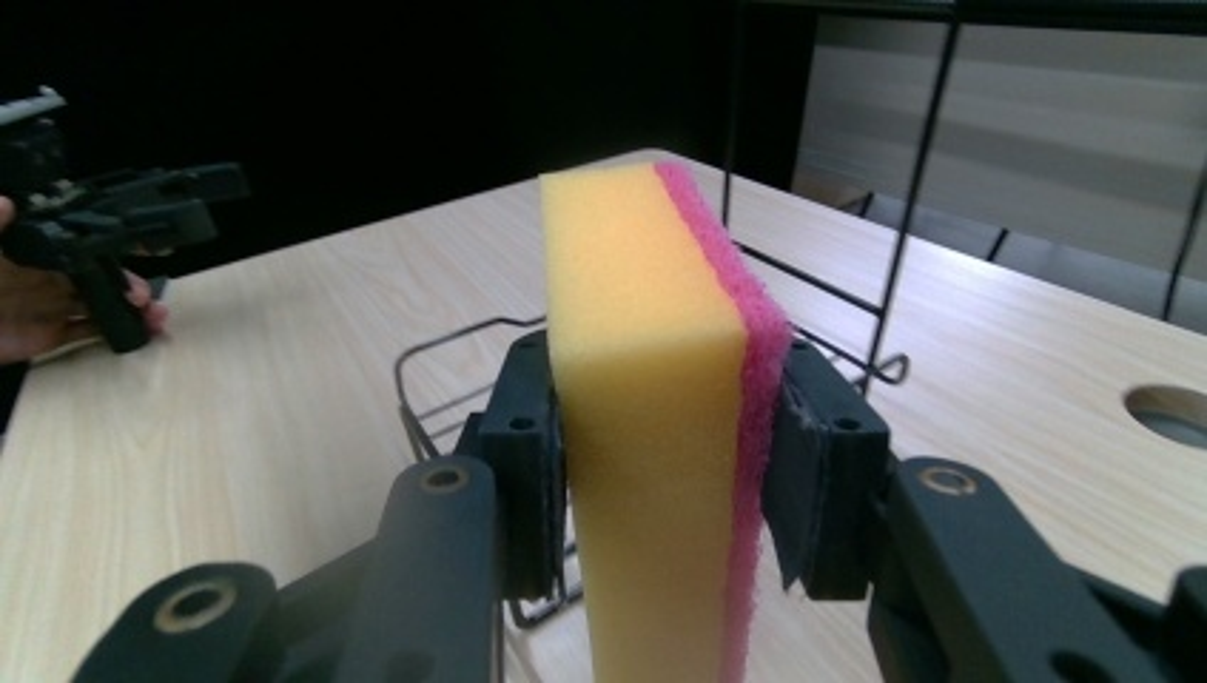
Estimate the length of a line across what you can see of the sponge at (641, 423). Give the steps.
True span ≈ 2.8 cm
Edges: (566, 427), (771, 418)
Span in the image = √((771 − 566)² + (427 − 418)²) = 205 px
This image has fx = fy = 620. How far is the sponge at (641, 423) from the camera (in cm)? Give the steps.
Depth = focal length × true span / span in the image = 620 × 2.8 / 205 = 8.5 cm
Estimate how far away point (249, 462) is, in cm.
32.5
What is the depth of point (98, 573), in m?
0.27
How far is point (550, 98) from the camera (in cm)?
97.3
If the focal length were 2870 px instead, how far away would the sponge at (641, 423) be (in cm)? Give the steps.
Depth = focal length × true span / span in the image = 2870 × 2.8 / 205 = 39.2 cm
